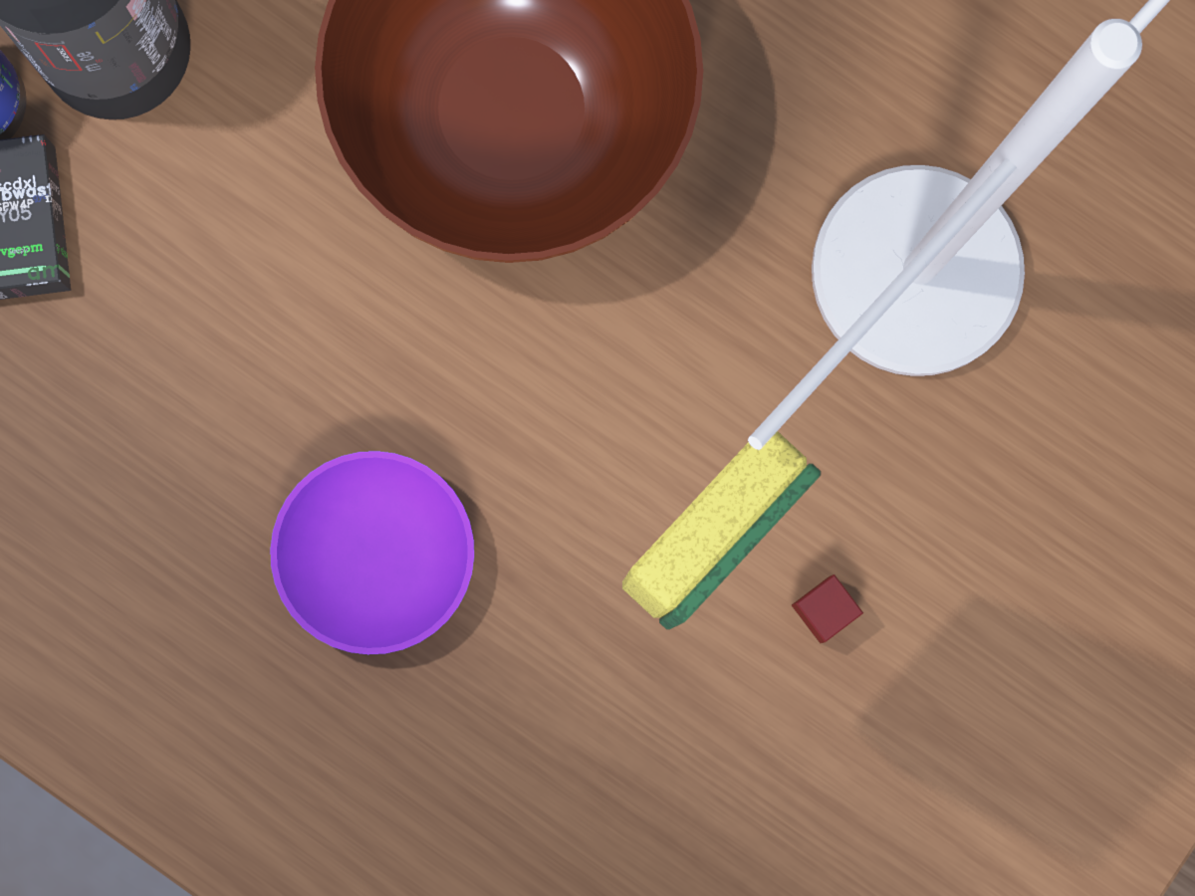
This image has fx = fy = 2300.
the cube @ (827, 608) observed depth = 43.5 inches.
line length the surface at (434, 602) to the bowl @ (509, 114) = 9.7 inches.
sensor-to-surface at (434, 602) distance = 43.8 inches.
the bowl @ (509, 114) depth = 45.2 inches.
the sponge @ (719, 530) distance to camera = 32.1 inches.
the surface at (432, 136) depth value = 45.0 inches.
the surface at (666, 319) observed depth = 45.0 inches.
